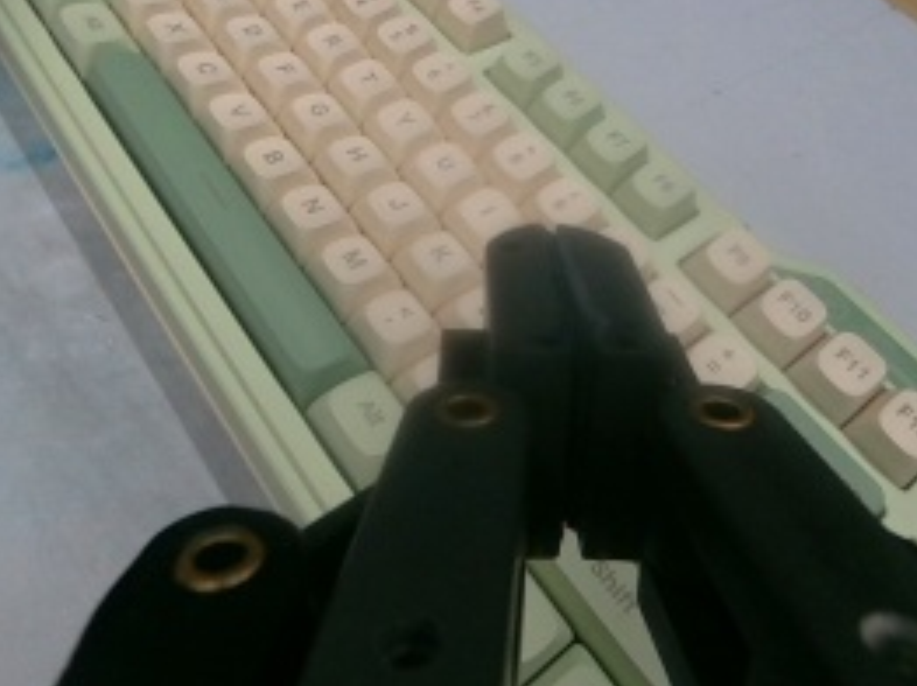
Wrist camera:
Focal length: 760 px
how wide would u say the green space bar is
(in cm) Use a full sentence.
The width across the green space bar works out to 1.7 centimetres.

So how far away from us is the keyboard in this picture (cm)? Use a full sentence.
In camera coordinates, the keyboard has a depth of 20.6 centimetres.

If I'm looking through this camera, how far away is the green space bar (cm)? Use a full sentence.
In this image, the depth of the green space bar is roughly 16.5 centimetres.

So how far is the keyboard located at (316, 120) from the green space bar located at (313, 355) (cm)? Use a full sentence.
The distance of the keyboard located at (316, 120) from the green space bar located at (313, 355) is about 7.2 centimetres.

